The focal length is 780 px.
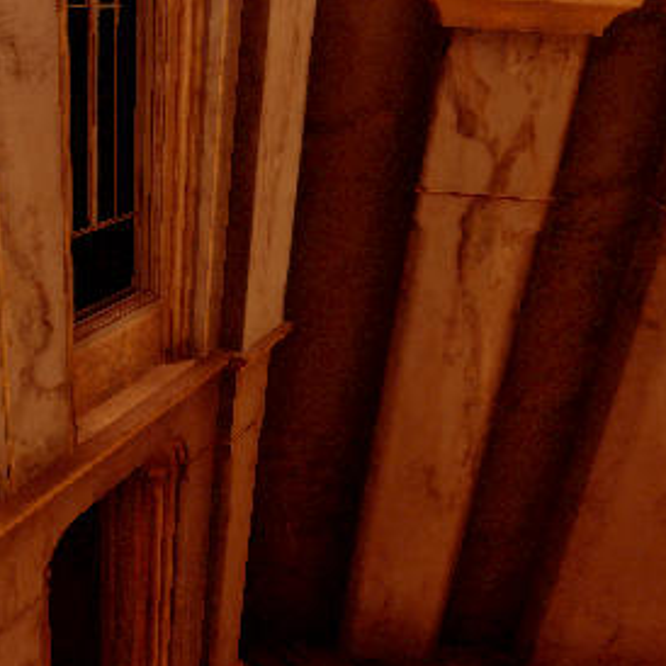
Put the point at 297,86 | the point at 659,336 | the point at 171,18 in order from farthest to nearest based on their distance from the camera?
the point at 659,336 > the point at 297,86 > the point at 171,18

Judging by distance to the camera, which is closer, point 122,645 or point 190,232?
point 190,232

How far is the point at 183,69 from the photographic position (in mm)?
5168

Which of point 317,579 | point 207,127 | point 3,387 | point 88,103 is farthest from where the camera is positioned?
point 317,579

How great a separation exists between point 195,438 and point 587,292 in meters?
4.29

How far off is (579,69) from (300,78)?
249 cm

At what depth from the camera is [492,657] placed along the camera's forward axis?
10006mm

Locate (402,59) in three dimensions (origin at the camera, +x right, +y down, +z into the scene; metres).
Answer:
(0.55, -2.43, 7.27)

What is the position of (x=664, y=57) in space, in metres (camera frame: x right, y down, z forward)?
(2.80, -2.39, 7.49)

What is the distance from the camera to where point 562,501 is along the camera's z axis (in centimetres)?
915

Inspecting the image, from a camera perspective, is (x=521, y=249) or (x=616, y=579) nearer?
(x=521, y=249)

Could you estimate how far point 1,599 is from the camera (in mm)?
4324

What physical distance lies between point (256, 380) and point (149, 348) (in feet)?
4.59

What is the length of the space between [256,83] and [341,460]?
466 centimetres

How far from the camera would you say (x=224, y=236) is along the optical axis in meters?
6.01

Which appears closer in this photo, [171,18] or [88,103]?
[88,103]

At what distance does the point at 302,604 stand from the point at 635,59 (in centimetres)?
687

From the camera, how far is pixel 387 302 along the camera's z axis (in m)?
8.17

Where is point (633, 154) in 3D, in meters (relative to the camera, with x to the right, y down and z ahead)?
(2.67, -1.62, 7.80)

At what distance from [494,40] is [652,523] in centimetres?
520

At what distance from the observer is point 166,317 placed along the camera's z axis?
5.93m

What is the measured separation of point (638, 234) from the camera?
8112 millimetres

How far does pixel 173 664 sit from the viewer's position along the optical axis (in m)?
7.28
